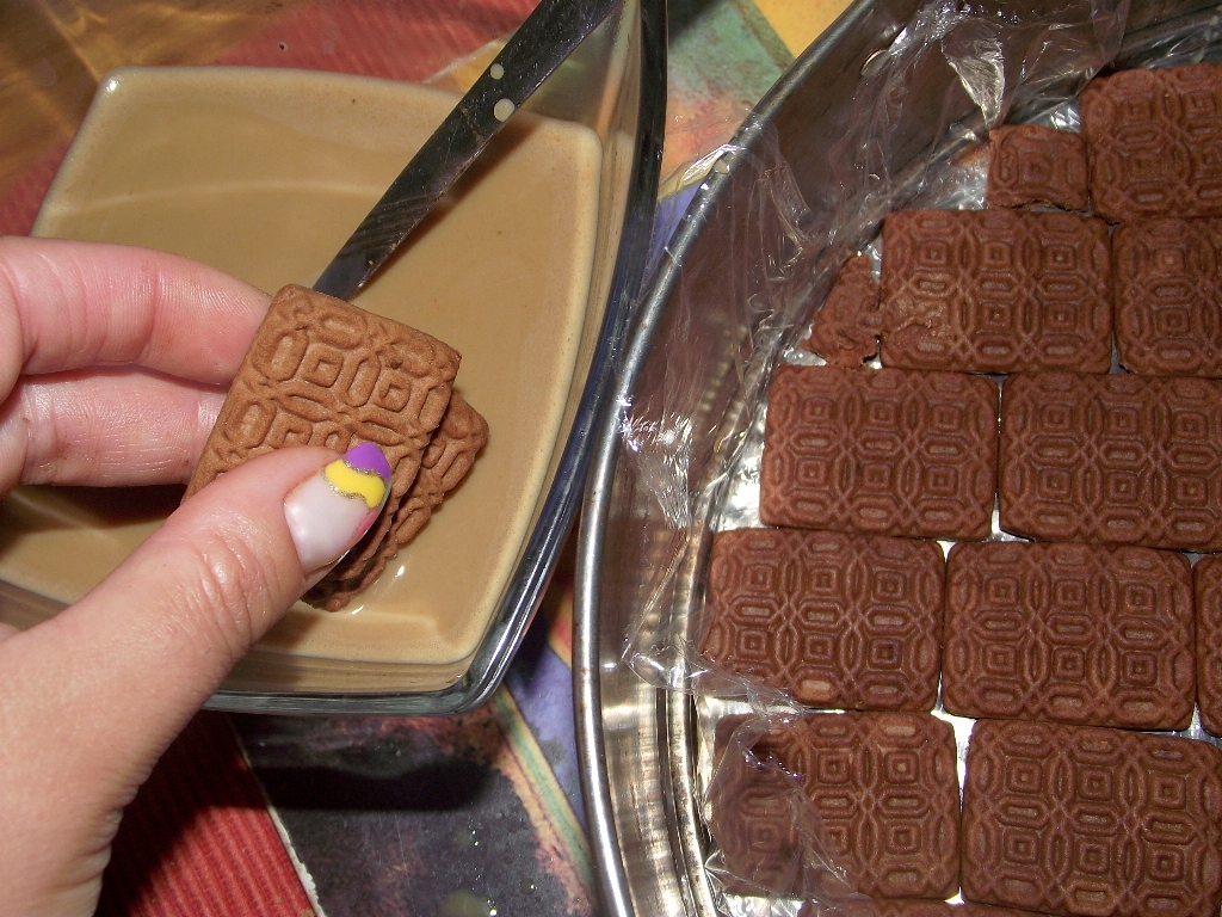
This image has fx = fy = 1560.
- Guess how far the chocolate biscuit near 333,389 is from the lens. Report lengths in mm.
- It's roughly 311 mm from the lens.
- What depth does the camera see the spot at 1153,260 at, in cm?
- 37.8 cm, roughly.
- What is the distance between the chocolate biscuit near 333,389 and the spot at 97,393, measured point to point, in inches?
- Straight line: 2.6 in.
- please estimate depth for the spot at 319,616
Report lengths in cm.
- 34.4 cm or so.
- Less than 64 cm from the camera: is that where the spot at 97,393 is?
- yes
